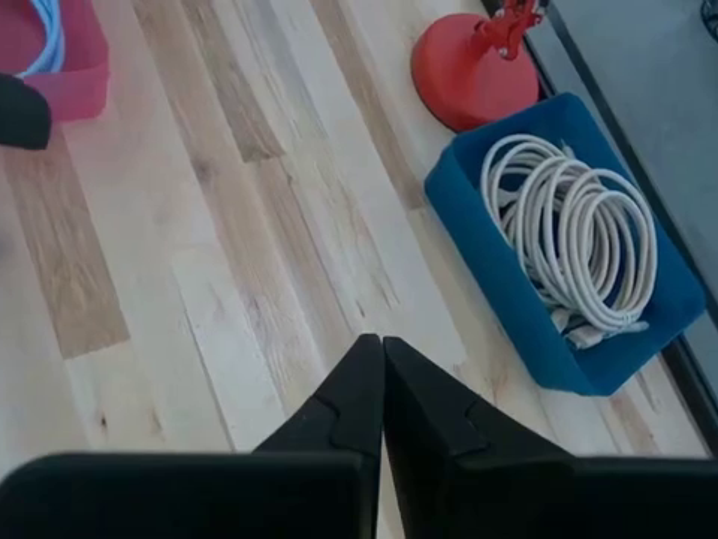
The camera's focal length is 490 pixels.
So how far away from us is the surface at (38, 310) in this picture in cm?
About 33.3cm.
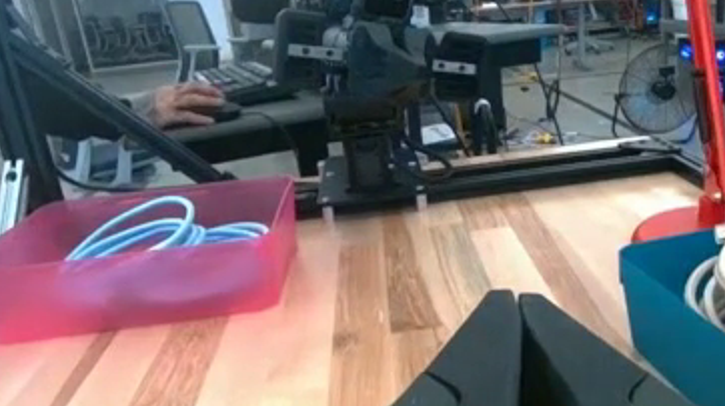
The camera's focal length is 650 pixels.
So how far away from us is the surface at (627, 381) in this picture in cm?
About 6.8cm.
